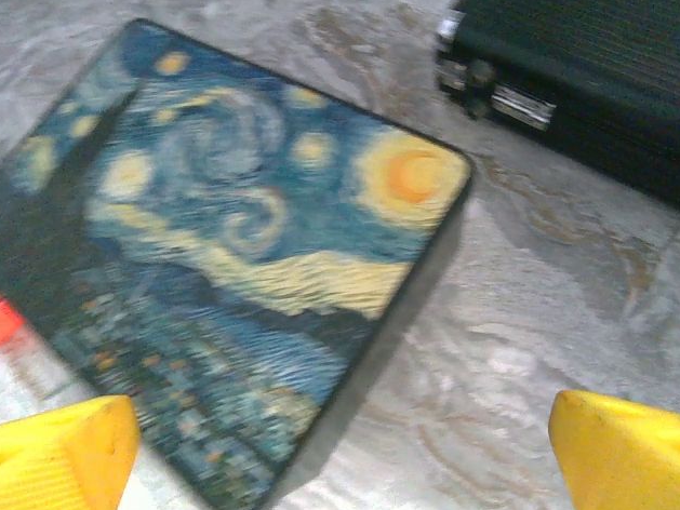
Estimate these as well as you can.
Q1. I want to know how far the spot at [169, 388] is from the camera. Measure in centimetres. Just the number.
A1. 17.7

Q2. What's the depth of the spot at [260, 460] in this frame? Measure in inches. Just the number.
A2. 6.2

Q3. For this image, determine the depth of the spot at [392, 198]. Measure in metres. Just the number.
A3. 0.180

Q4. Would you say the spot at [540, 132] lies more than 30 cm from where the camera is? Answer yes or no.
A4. no

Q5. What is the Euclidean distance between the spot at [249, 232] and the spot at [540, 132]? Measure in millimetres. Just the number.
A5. 178

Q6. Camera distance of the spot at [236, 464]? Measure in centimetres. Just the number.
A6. 15.9

